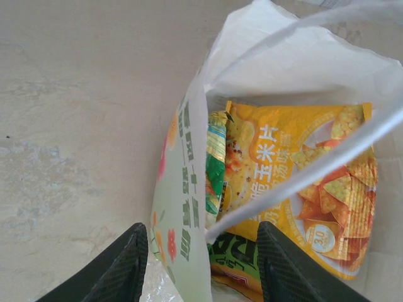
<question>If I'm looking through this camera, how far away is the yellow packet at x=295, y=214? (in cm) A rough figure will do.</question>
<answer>20 cm</answer>
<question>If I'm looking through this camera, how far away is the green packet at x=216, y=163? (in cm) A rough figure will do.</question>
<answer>22 cm</answer>
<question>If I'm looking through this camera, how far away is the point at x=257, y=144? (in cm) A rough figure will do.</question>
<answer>23 cm</answer>
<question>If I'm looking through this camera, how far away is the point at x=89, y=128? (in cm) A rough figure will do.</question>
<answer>35 cm</answer>
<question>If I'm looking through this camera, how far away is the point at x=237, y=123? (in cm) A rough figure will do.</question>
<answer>25 cm</answer>
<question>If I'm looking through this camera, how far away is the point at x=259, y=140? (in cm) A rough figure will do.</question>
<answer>23 cm</answer>
